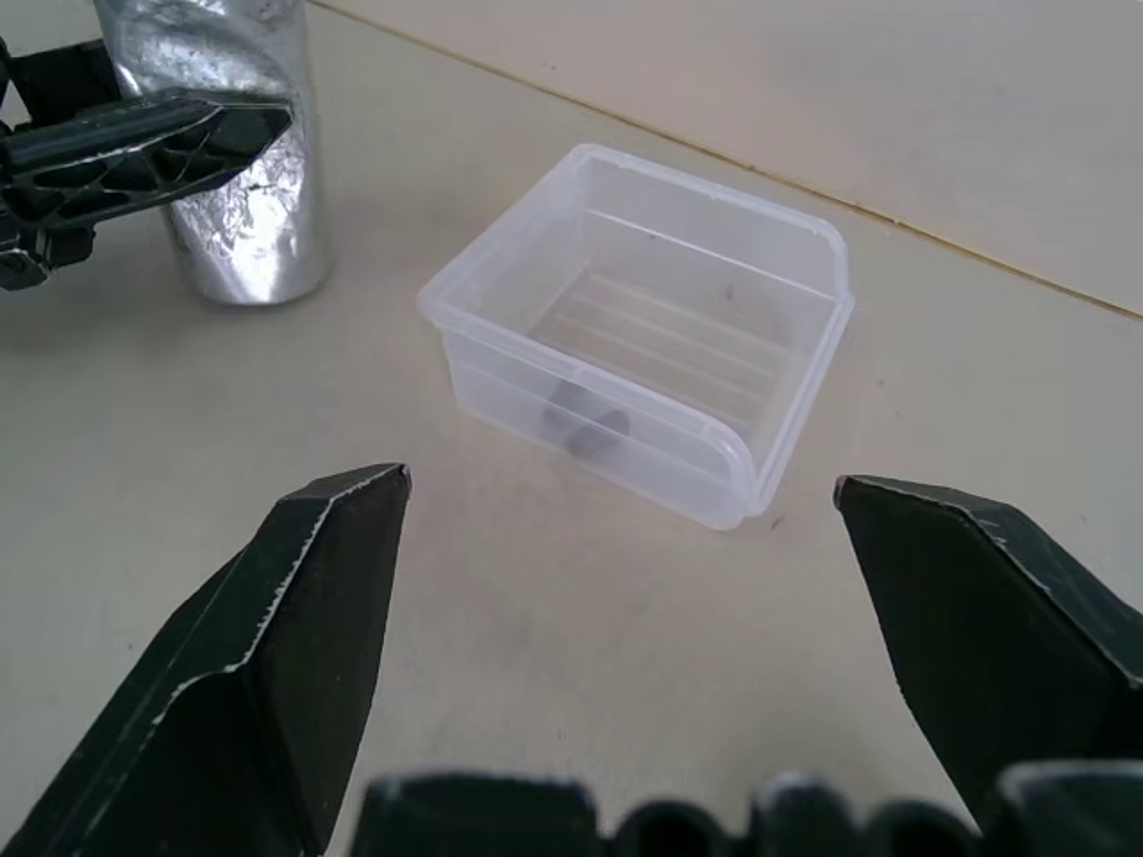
Q: What's the actual width across the box? Measure in millimeters. Format: JSON
A: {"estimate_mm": 117}
